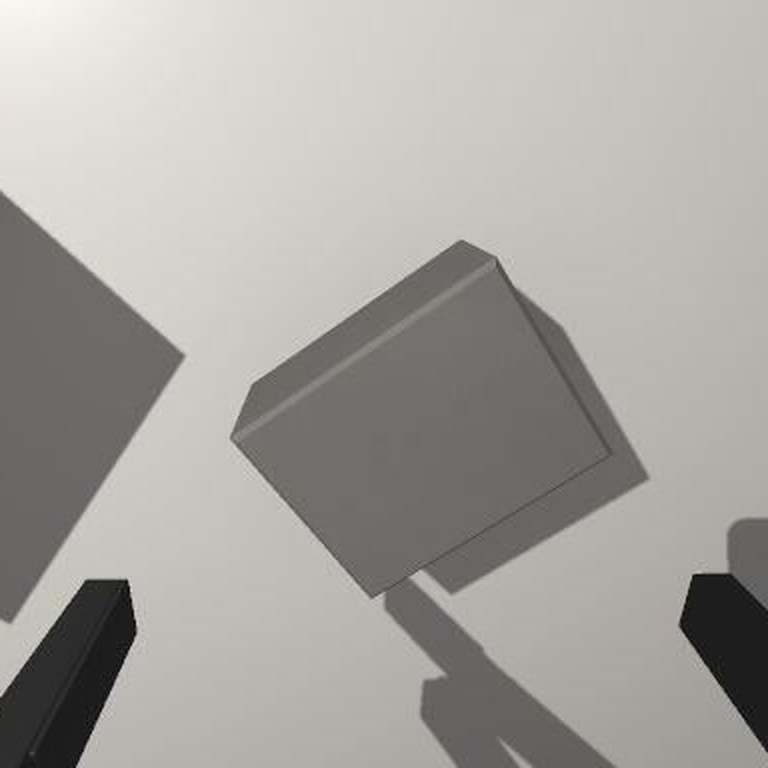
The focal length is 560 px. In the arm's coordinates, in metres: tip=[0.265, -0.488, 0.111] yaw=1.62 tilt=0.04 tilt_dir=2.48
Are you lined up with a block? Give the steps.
Block: pixel (419, 421)
Going straight down, the gripper lands at: (393, 489)
Gap right in the picture ≈ 0.005 m
Gap up in the picture ≈ 0.016 m
Picture right, in the arm's axes = (cos(yaw), sin(yaw)) = (cos(1.62), sin(1.62)) = (-0.049, 0.999)
Picture up, in the arm's axes = (-sin(yaw), cos(yaw)) = (-0.999, -0.049)
Move = gap right × picture right + gap up × picture up = 0.005 × (-0.049, 0.999) + 0.016 × (-0.999, -0.049) = (-0.016, 0.004) m
New position = tip + move = (0.265, -0.488) + (-0.016, 0.004) = (0.249, -0.484) m
Distance to move = √((-0.016)² + 0.004²) = 0.016 m
Lined up (within 0.02 m)? 0.016 < 0.02, so yes
